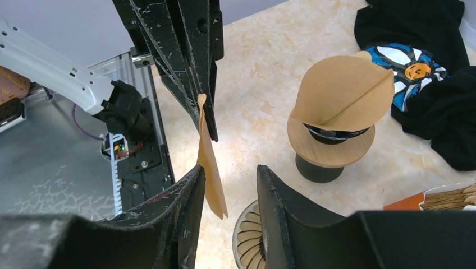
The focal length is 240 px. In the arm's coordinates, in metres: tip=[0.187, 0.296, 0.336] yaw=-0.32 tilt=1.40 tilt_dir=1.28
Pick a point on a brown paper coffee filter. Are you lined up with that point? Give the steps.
Brown paper coffee filter: at (346, 89)
Where the gripper would land if it went straight down: (263, 239)
Offset right in the picture ≈ 0.125 m
Offset up in the picture ≈ 0.148 m
Picture right, in the arm's axes = (cos(yaw), sin(yaw)) = (cos(-0.32), sin(-0.32)) = (0.949, -0.315)
Picture up, in the arm's axes = (-sin(yaw), cos(yaw)) = (0.315, 0.949)
Move = offset right · picture right + offset up · picture up = 0.125 · (0.949, -0.315) + 0.148 · (0.315, 0.949) = (0.165, 0.101) m
Target = tip + move = (0.187, 0.296) + (0.165, 0.101) = (0.352, 0.397) m
Length of the move = √(0.165² + 0.101²) = 0.193 m
Lined up (within 0.02 m)? 0.193 ≥ 0.02, so no
